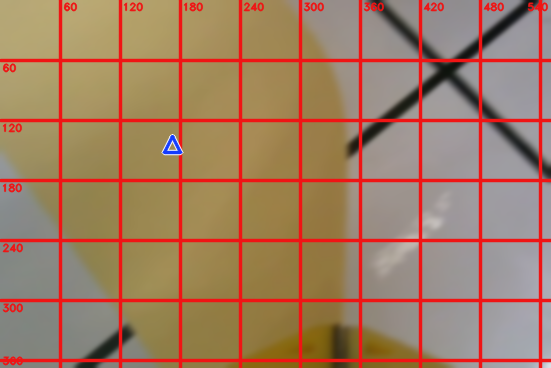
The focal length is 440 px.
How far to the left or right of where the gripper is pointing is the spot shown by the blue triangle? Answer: left 0.053 m
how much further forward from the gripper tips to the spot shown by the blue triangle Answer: 0.061 m
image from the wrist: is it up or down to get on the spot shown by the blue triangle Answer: up
